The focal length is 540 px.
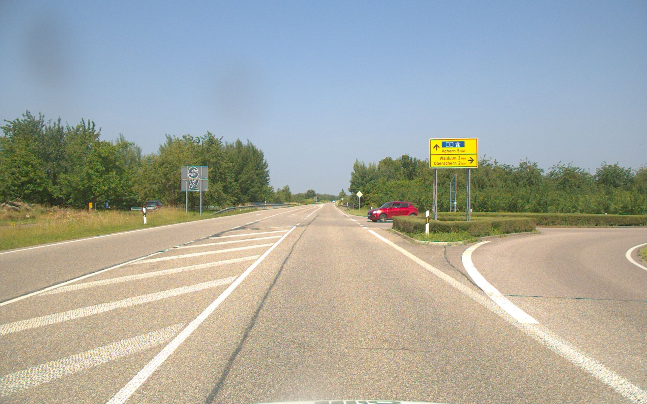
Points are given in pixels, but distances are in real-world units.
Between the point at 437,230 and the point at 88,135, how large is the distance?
139 feet

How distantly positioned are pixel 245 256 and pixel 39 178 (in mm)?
36844

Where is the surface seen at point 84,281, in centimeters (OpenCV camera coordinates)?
(-452, 147, 1005)

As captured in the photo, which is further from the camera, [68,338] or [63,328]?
[63,328]

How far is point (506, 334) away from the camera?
648 centimetres

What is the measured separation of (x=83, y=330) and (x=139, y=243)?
43.3 feet

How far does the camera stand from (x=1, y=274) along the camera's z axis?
11.1 m

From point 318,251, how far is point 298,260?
273 centimetres

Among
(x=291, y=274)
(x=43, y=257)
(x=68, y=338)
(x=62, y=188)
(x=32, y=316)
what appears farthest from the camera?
(x=62, y=188)

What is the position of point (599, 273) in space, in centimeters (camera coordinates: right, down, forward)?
(599, 159, 1204)

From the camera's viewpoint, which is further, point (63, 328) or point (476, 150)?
point (476, 150)

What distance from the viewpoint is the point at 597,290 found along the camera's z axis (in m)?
9.60

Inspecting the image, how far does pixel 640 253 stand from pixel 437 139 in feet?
33.2

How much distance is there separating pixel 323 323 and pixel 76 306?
363cm

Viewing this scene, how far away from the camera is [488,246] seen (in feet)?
62.0

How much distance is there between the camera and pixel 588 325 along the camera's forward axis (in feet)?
22.8

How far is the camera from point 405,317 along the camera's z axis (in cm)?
735

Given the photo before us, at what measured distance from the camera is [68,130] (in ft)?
175

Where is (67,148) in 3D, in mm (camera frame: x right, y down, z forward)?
(-24760, -4555, 51615)

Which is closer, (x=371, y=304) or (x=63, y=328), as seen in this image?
(x=63, y=328)

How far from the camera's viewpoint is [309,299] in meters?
8.45

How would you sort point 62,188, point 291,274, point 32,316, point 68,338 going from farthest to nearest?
point 62,188 → point 291,274 → point 32,316 → point 68,338

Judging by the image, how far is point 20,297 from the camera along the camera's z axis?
859 centimetres
